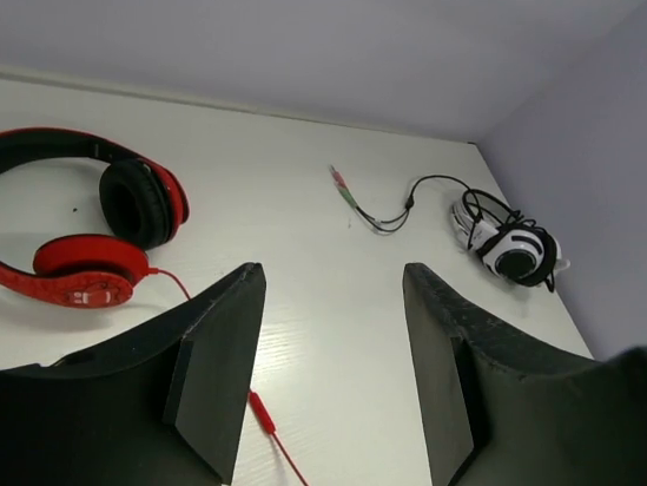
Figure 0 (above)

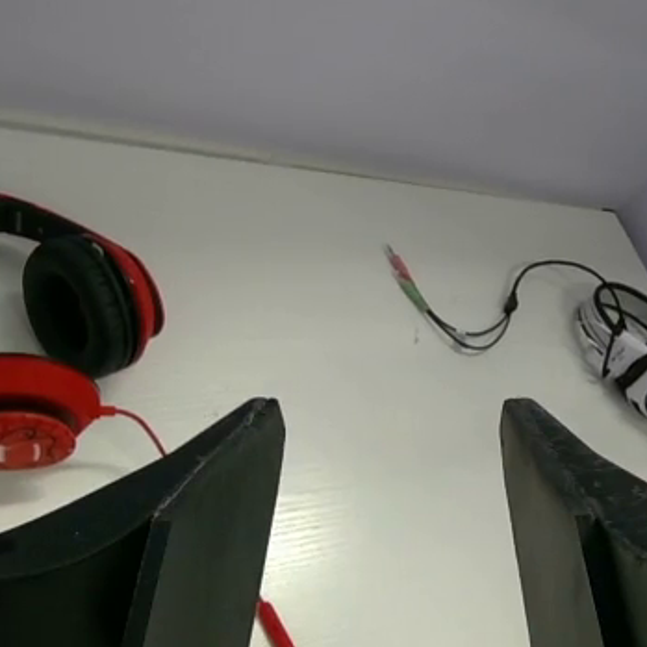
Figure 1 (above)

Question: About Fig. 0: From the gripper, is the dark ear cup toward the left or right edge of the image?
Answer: left

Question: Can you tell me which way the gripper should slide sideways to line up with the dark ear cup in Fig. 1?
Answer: left

